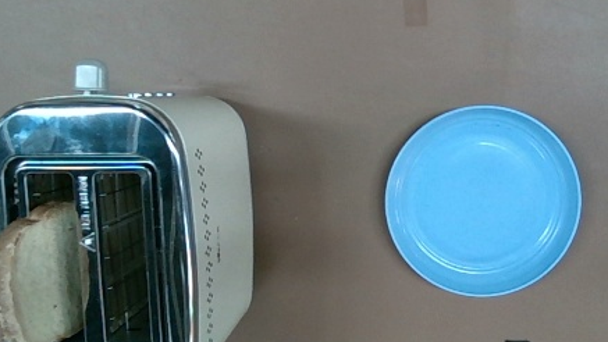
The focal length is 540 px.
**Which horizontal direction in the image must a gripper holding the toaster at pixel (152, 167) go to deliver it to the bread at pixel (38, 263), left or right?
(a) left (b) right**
(a) left

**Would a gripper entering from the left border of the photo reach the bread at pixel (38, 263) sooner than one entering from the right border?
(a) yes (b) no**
(a) yes

